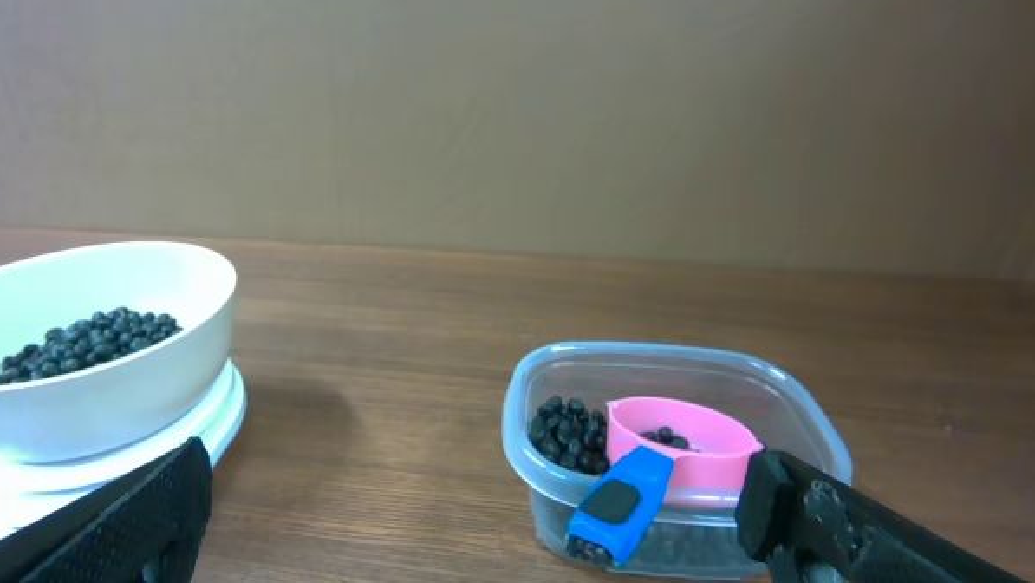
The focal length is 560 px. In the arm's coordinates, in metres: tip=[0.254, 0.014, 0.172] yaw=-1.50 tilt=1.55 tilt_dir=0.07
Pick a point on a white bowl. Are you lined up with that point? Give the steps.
White bowl: at (65, 417)
Spot straight below the gripper: below the picture
Offset right in the picture ≈ -0.196 m
Offset up in the picture ≈ 0.132 m
Picture right, in the arm's axes = (cos(yaw), sin(yaw)) = (cos(-1.50), sin(-1.50)) = (0.071, -0.997)
Picture up, in the arm's axes = (-sin(yaw), cos(yaw)) = (0.997, 0.071)
Move = offset right * picture right + offset up * picture up = -0.196 * (0.071, -0.997) + 0.132 * (0.997, 0.071) = (0.118, 0.205) m
Goal = tip + move = (0.254, 0.014) + (0.118, 0.205) = (0.372, 0.219) m
Length of the move = sqrt(0.118^2 + 0.205^2) = 0.237 m
Lined up (within 0.02 m)? 0.237 >= 0.02, so no
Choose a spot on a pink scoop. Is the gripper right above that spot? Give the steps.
Pink scoop: at (711, 464)
Spot straight below the gripper: below the picture
Offset right in the picture ≈ 0.104 m
Offset up in the picture ≈ 0.121 m
Picture right, in the arm's axes = (cos(yaw), sin(yaw)) = (cos(-1.50), sin(-1.50)) = (0.071, -0.997)
Picture up, in the arm's axes = (-sin(yaw), cos(yaw)) = (0.997, 0.071)
Move = offset right * picture right + offset up * picture up = 0.104 * (0.071, -0.997) + 0.121 * (0.997, 0.071) = (0.128, -0.095) m
Goal = tip + move = (0.254, 0.014) + (0.128, -0.095) = (0.382, -0.081) m
Length of the move = sqrt(0.128^2 + (-0.095)^2) = 0.159 m
Lined up (within 0.02 m)? 0.159 >= 0.02, so no
